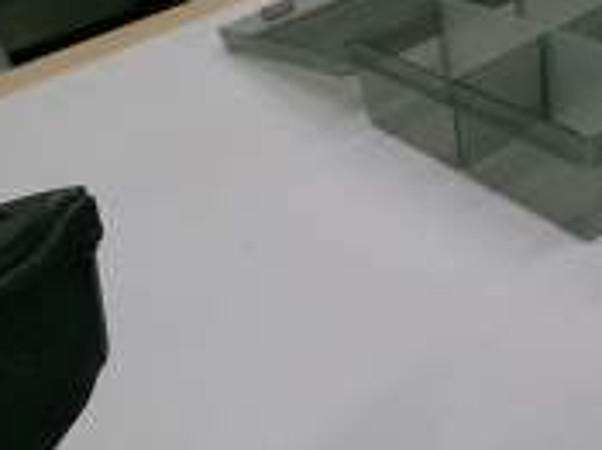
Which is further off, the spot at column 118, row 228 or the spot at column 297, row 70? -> spot at column 297, row 70
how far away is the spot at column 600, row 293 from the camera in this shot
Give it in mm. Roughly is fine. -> 217
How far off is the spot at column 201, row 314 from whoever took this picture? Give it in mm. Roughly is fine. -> 254
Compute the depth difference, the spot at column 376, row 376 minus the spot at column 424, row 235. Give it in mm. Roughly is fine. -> -46
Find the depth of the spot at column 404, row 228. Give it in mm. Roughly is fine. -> 266
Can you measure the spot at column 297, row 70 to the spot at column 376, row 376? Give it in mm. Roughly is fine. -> 217
